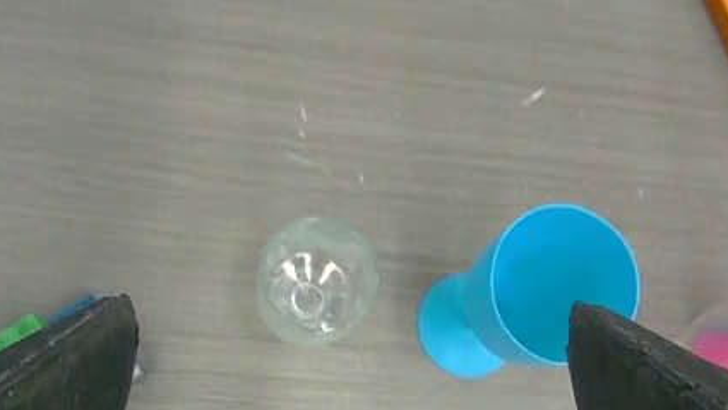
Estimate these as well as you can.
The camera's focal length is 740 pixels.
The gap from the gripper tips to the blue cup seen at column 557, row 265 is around 32 cm.
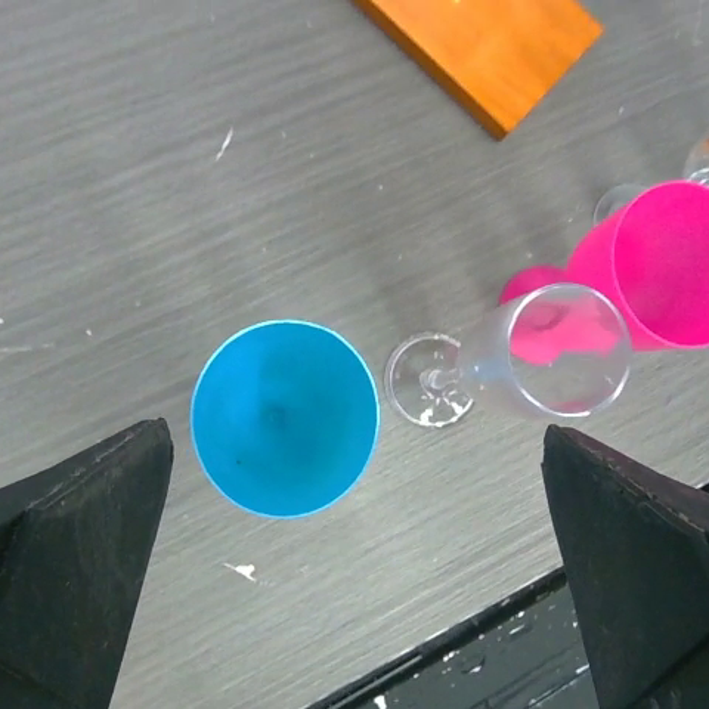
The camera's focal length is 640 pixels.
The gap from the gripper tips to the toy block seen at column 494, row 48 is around 42 cm.
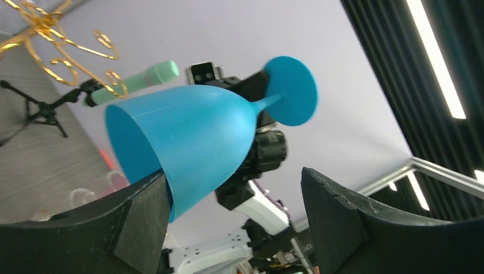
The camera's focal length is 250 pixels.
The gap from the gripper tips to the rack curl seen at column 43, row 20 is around 33 cm.
